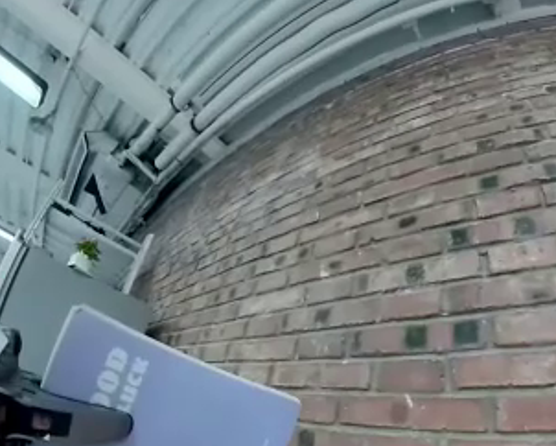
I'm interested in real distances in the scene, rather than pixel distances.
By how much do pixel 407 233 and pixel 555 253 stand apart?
0.872ft

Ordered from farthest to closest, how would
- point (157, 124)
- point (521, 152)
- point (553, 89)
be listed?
point (157, 124) > point (553, 89) > point (521, 152)

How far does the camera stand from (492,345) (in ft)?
0.883

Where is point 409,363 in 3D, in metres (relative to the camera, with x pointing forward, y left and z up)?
(0.338, -0.187, -0.201)

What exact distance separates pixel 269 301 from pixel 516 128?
2.258 feet

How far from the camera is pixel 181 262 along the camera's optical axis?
1.301 m

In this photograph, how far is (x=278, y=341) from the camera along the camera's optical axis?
56.8cm

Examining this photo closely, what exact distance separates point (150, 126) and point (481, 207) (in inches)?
71.45

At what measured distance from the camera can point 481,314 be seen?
308 mm

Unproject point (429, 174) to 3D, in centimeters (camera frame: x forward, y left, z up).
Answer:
(55.8, -31.1, 12.2)

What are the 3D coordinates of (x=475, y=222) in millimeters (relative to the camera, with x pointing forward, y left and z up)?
(410, -331, 22)

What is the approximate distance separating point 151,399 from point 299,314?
38.7 cm

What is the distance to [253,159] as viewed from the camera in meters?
1.402

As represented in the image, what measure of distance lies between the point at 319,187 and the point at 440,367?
61.1 centimetres

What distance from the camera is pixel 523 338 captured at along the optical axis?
24.4cm

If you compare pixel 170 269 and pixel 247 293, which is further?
pixel 170 269

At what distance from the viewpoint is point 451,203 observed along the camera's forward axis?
469mm

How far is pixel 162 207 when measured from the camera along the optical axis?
7.917 feet

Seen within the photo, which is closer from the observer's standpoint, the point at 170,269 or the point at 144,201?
the point at 170,269

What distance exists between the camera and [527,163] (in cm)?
40.6

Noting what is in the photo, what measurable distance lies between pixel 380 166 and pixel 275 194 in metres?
0.400

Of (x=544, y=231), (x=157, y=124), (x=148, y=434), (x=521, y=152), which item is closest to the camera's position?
(x=148, y=434)

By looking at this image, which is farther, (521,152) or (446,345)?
(521,152)
